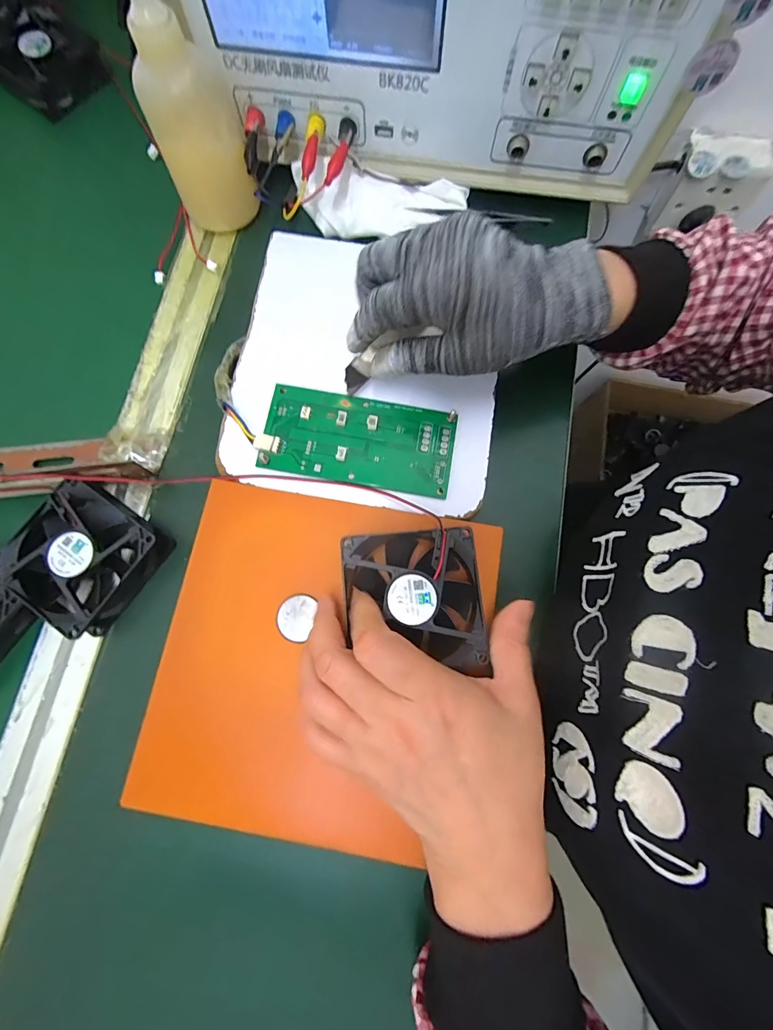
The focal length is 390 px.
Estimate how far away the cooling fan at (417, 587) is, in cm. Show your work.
Edge pixels: (344, 602), (481, 602)
True size: about 8.4 cm
Size in pixels = 481 - 344 = 137 px
Distance = focal length * true size / size in pixels = 390 * 8.4 / 137 = 23.9 cm
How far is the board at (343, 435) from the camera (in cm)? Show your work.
Edge pixels: (264, 424), (452, 455)
True size: about 13.5 cm
Size in pixels = sqrt((452 - 264)^2 + (455 - 424)^2) = 191 px
Distance = focal length * true size / size in pixels = 390 * 13.5 / 191 = 27.6 cm
